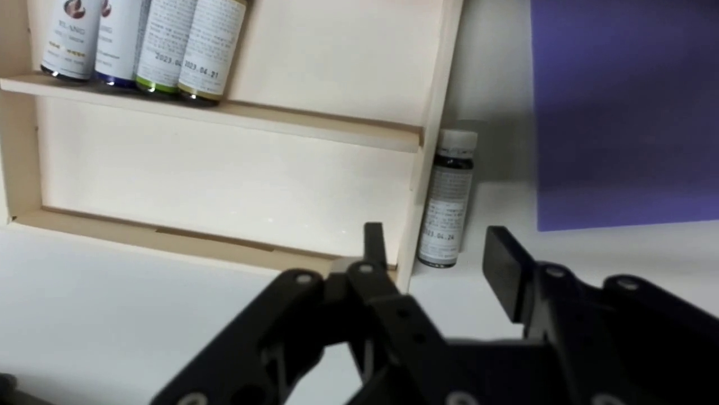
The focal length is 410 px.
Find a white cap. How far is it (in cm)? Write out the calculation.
Position in the image: (458, 141)
Edge pixels: (438, 141), (476, 146)
Size in pixels = sqrt((476 - 438)^2 + (146 - 141)^2) = 38 px
Physical size ≈ 2.1 cm
Depth = focal length * physical size / size in pixels = 410 * 2.1 / 38 = 22.7 cm
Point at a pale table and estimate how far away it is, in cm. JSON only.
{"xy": [113, 320], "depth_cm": 29.5}
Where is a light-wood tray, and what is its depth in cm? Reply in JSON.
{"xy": [441, 73], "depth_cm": 20.9}
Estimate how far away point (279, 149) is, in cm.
24.9
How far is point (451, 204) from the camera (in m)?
0.227
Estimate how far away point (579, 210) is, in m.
0.239
